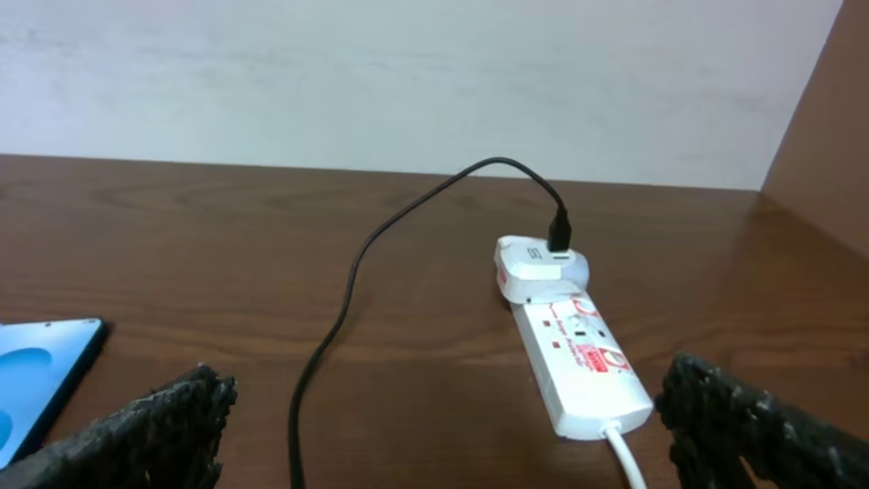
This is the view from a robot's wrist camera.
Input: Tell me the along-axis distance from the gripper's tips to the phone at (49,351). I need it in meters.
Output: 0.17 meters
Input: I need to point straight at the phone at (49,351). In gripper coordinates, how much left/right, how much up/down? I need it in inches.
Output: 10 inches to the left, 5 inches down
